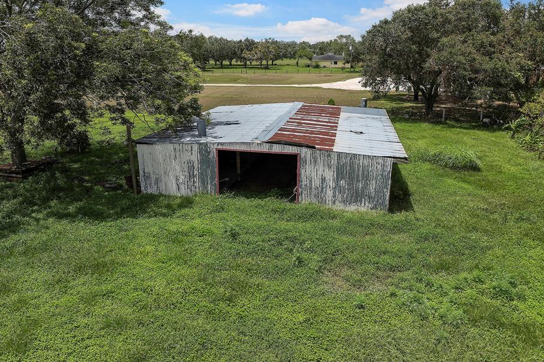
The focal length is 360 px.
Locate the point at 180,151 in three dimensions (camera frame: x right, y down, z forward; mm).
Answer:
(-3324, -1069, 12989)

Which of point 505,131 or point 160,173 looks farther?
point 505,131

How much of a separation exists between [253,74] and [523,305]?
72.5m

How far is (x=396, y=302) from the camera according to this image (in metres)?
7.68

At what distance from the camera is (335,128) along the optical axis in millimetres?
15066

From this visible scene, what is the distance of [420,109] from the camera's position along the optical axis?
3293cm

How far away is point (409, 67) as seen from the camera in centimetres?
2523

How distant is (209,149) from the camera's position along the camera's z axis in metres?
12.8

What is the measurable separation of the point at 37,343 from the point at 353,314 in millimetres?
5925

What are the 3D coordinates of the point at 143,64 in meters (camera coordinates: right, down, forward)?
(-4.52, -4.09, 12.51)

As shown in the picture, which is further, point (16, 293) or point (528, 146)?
point (528, 146)

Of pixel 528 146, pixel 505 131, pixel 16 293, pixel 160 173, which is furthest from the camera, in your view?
pixel 505 131

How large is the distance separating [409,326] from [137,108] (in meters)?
11.1

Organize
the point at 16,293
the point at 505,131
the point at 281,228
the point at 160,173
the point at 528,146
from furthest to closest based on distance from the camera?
1. the point at 505,131
2. the point at 528,146
3. the point at 160,173
4. the point at 281,228
5. the point at 16,293

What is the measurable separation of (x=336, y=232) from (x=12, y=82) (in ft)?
36.8

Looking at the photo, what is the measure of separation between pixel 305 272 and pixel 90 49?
10.3m

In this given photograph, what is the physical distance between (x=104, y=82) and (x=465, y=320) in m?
11.8

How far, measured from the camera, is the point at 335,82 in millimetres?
60983

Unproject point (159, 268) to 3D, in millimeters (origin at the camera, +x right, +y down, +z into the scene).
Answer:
(-2715, 2119, 8725)

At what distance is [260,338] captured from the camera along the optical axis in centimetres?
674

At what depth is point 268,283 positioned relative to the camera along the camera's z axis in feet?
26.9

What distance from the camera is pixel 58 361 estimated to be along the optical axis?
20.2ft
